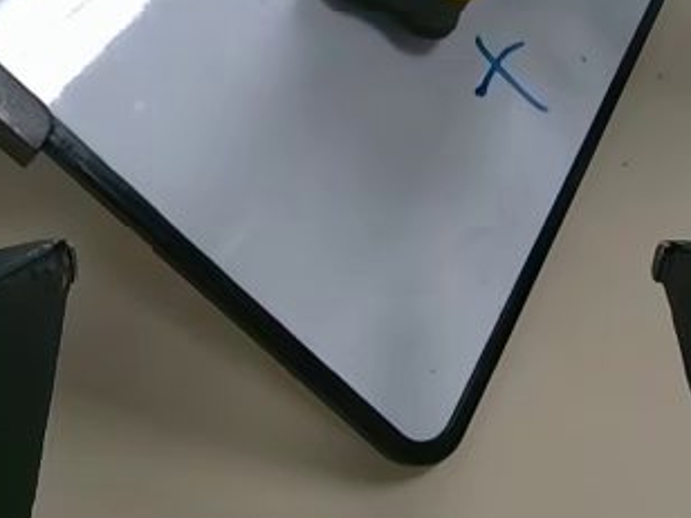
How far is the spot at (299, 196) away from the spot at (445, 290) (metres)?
0.033 metres.
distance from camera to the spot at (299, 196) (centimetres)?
15.2 centimetres.
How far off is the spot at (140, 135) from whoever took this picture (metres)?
0.137 metres.
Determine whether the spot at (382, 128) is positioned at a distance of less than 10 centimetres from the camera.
No.
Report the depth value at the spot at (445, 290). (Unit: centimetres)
16.4 centimetres.
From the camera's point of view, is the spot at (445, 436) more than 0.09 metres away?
Yes.
